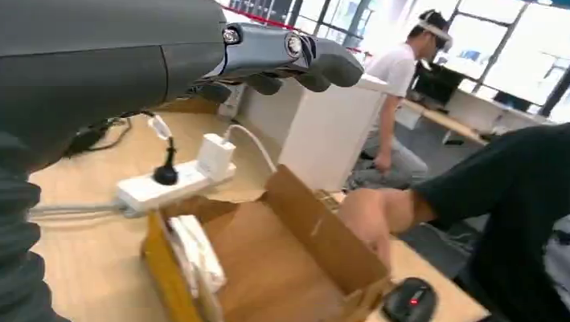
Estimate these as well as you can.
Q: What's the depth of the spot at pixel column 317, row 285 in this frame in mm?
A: 366 mm
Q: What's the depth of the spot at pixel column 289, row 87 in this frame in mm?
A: 881 mm
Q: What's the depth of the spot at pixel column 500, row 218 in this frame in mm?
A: 698 mm
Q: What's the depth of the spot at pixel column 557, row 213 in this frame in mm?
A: 629 mm
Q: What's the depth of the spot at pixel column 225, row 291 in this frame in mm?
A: 360 mm
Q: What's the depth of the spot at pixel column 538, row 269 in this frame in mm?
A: 642 mm
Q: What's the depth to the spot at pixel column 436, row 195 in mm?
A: 678 mm
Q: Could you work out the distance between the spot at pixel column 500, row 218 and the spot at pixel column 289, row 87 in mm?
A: 548 mm
